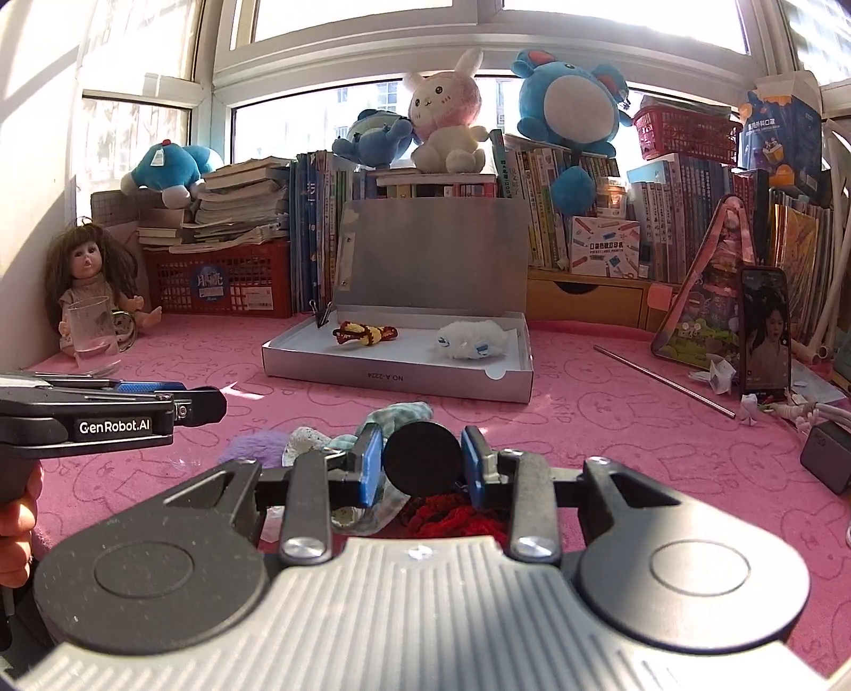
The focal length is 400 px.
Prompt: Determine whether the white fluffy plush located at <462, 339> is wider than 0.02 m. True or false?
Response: True.

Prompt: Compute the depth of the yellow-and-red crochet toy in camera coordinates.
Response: Roughly 0.533 m.

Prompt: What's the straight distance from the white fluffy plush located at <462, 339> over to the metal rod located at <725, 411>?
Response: Roughly 0.324 m.

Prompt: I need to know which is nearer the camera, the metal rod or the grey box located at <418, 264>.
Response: The metal rod.

